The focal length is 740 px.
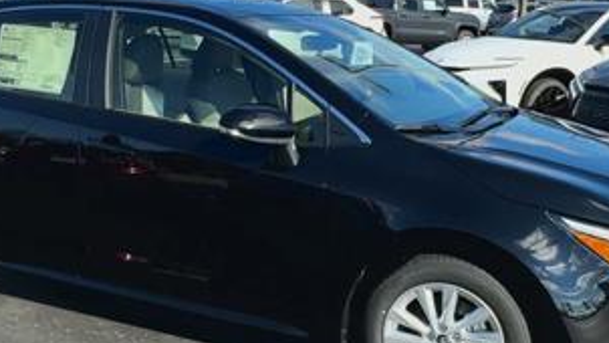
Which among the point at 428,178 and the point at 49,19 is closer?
the point at 428,178

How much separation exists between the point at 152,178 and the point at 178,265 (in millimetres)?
422

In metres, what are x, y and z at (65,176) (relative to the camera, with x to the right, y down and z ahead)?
(-1.17, 0.03, 3.59)

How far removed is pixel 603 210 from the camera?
2.86 meters

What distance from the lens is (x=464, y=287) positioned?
116 inches

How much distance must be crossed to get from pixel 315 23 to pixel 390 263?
1.52 m

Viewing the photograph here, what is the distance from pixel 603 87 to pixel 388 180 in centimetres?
494

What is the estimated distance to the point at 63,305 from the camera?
13.5 feet

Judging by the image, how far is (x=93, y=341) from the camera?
12.1ft

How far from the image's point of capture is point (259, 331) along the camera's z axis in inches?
146

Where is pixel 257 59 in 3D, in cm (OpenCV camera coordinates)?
(-21, -50, 335)

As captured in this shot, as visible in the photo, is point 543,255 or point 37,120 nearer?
point 543,255

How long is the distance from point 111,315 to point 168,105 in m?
1.28

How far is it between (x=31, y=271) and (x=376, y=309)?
6.27 feet

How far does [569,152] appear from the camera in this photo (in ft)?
11.1

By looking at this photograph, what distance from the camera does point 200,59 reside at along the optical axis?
3465 millimetres

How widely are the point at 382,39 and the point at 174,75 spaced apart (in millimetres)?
1434

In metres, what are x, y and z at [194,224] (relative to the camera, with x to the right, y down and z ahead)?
(-0.50, 0.24, 3.34)

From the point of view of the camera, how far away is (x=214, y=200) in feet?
10.7

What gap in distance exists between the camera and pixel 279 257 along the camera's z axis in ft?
10.6
